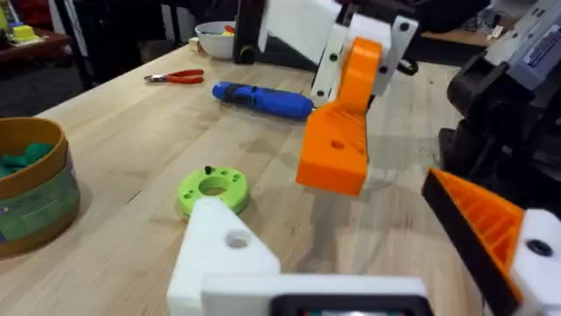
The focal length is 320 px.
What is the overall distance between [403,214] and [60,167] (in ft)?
1.294

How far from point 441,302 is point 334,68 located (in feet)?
0.803

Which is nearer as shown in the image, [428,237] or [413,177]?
[428,237]

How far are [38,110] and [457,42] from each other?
2.934 meters

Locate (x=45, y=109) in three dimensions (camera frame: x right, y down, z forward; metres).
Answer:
(-1.852, -0.413, 2.538)

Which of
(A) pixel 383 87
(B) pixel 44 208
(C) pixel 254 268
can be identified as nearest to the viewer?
(C) pixel 254 268

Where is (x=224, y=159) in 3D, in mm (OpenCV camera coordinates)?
(-81, -3, 484)

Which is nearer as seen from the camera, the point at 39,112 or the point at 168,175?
the point at 168,175

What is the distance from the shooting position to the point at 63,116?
0.584m

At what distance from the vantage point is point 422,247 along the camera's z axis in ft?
1.179

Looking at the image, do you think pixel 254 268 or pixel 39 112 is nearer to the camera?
pixel 254 268

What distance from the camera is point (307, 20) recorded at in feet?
1.041

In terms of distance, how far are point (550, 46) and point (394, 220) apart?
249 mm

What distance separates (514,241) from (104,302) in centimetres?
32.2

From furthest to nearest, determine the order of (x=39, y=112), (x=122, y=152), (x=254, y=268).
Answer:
1. (x=39, y=112)
2. (x=122, y=152)
3. (x=254, y=268)

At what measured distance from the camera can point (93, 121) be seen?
571 millimetres

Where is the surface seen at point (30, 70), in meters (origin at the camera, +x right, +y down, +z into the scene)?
(-2.488, -0.909, 3.205)

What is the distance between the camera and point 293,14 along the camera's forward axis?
326mm

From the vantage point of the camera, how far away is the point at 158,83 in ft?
2.348

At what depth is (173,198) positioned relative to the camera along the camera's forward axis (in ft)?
1.349

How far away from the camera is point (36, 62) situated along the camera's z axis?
3395 mm

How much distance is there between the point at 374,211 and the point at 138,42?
238.4 cm

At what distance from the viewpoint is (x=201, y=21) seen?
1667 mm
